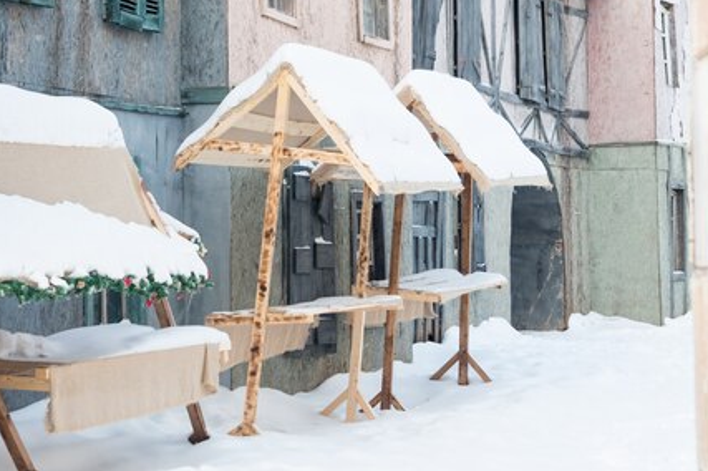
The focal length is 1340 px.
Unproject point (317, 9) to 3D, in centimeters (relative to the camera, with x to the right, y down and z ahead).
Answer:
(-31, -193, 1138)

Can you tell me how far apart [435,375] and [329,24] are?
325cm

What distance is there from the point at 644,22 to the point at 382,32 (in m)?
8.32

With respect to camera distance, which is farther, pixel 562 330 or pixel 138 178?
pixel 562 330

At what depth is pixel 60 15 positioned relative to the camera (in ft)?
28.6

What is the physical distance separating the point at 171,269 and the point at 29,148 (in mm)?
952

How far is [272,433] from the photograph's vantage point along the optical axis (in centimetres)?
846

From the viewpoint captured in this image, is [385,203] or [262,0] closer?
[262,0]

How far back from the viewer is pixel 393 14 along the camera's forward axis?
501 inches

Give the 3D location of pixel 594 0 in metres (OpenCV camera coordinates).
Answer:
(3.62, -3.54, 20.27)

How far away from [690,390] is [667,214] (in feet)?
30.9

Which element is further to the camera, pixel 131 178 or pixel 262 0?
pixel 262 0

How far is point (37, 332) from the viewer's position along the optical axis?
837 cm

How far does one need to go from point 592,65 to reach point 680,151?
1970 mm

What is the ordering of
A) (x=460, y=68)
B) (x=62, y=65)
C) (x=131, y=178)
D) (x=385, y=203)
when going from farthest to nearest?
(x=460, y=68) → (x=385, y=203) → (x=62, y=65) → (x=131, y=178)

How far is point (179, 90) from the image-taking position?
10.0 metres

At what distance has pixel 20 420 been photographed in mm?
7979

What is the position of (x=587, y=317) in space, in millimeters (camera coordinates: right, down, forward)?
(3383, 1187, 19561)

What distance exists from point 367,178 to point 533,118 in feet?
33.2

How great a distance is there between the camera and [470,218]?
11.9 m

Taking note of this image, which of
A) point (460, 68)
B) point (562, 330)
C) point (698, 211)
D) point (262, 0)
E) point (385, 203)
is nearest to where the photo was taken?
point (698, 211)

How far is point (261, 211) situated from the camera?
10.2 m

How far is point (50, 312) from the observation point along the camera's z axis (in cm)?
854
